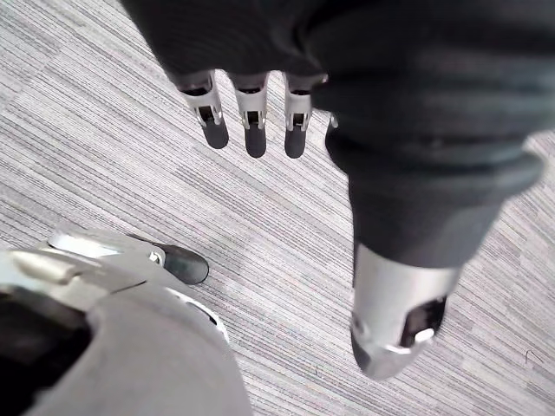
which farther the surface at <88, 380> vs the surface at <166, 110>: The surface at <166, 110>.
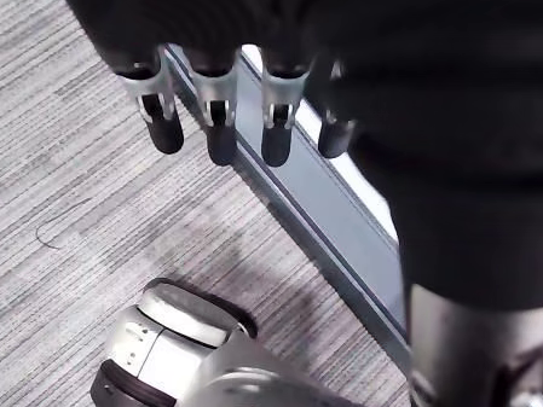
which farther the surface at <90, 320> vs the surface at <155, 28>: The surface at <90, 320>.
